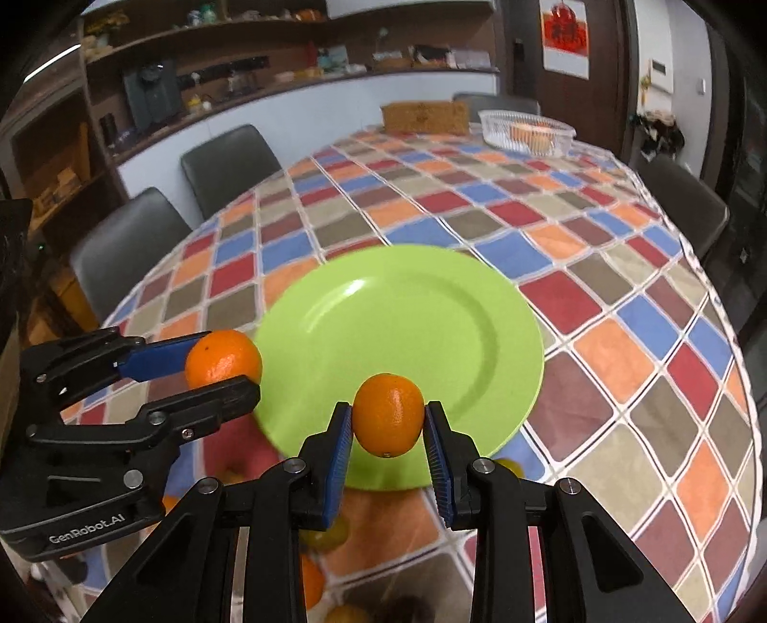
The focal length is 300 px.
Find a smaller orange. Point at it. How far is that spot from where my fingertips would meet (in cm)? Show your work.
Where the fingertips would meet: pixel (390, 411), depth ~ 12.9 cm
Smaller orange: pixel (388, 414), depth ~ 10.6 cm
Forward = object depth - fingertip depth = 10.6 - 12.9 = -2.3 cm
Right of the fingertips ~ -0.1 cm
Down from the fingertips ~ -0.5 cm
Straight-line distance = sqrt(forward**2 + right**2 + down**2) = sqrt((-2.3)**2 + (-0.1)**2 + (-0.5)**2) = 2.4 cm
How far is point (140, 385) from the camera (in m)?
0.228
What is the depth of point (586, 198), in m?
0.385
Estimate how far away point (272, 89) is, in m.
0.934
